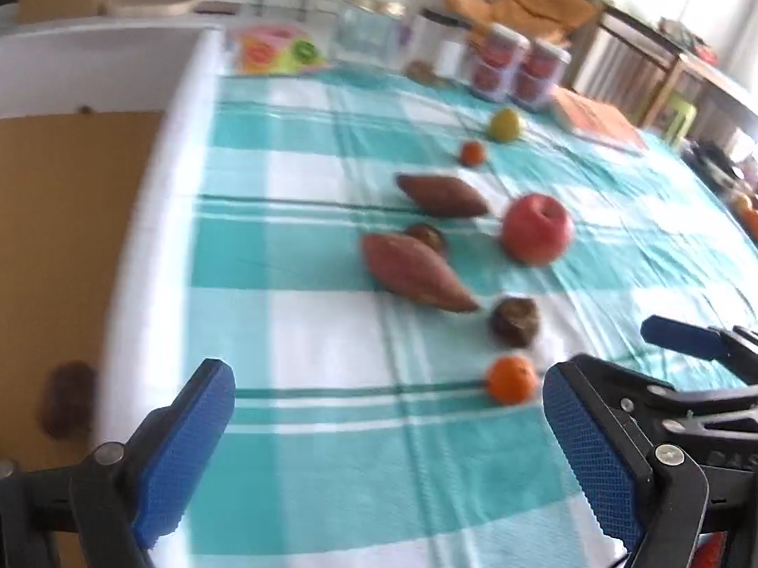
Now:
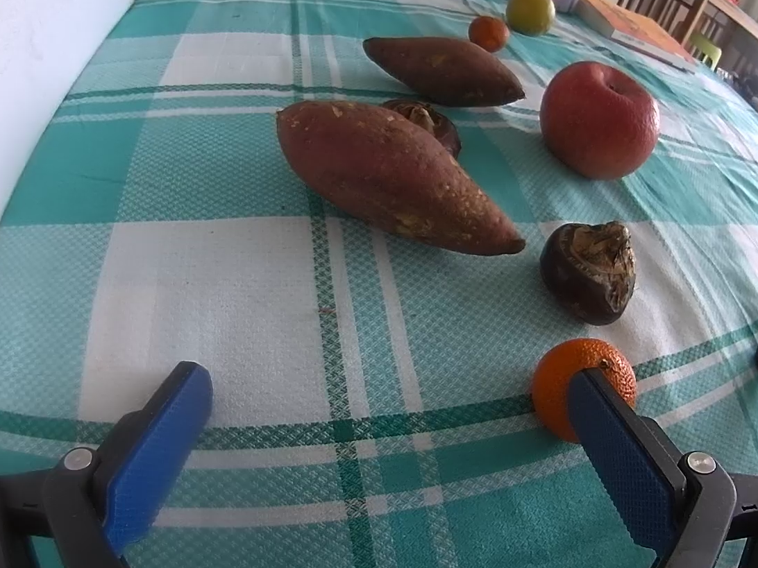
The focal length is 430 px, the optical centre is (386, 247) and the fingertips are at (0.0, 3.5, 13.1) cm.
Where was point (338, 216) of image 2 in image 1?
[388, 291]
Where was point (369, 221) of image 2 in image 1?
[404, 295]
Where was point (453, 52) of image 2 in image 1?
[451, 188]
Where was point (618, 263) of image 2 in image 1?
[531, 318]
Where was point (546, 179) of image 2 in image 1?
[499, 268]
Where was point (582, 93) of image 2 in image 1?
[524, 218]
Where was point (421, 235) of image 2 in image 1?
[430, 303]
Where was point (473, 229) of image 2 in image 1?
[456, 302]
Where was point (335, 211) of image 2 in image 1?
[386, 289]
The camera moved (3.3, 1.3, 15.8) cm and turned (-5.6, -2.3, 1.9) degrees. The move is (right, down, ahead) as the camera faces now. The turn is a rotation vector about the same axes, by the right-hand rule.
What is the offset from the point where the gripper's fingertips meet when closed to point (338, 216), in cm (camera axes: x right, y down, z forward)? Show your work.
In image 1: (388, 291)
Lens distortion: small
Corrected for the turn = (388, 291) rotated by (5.6, 2.3, -1.9) degrees = (406, 248)
Parallax in x = 406 − 338 = 68 px
Pixels from centre = 406 − 386 = 20 px
Depth = (focal length × move right − pixels from centre × move ahead) / parallax = (430 × 3.3 − 20 × 15.8) / 68 = (1419 − 316) / 68 = 1103 / 68 = 16.2 cm
Right of the camera = (x − centre x) × depth / focal length = (338 − 386) × 16.2 / 430 = -1.8 cm
Down from the camera = (y − centre y) × depth / focal length = (216 − 247) × 16.2 / 430 = -1.2 cm
From the fingertips = (right, down, depth) − fingertips = (-1.8, -1.2, 16.2) − (0.0, 3.5, 13.1) = (-1.8, -4.7, 3.1) cm
Between the fingers? no
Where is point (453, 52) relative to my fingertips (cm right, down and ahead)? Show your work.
In image 1: (451, 188)
Lens distortion: too large to triangulate
Depth by eye ≈ 21.3 cm
Right of the camera ≈ 3.6 cm
Down from the camera ≈ -10.6 cm
From the fingertips = (right, down, depth) − fingertips = (3.6, -10.6, 21.3) − (0.0, 3.5, 13.1) = (3.6, -14.1, 8.2) cm
Between the fingers? no
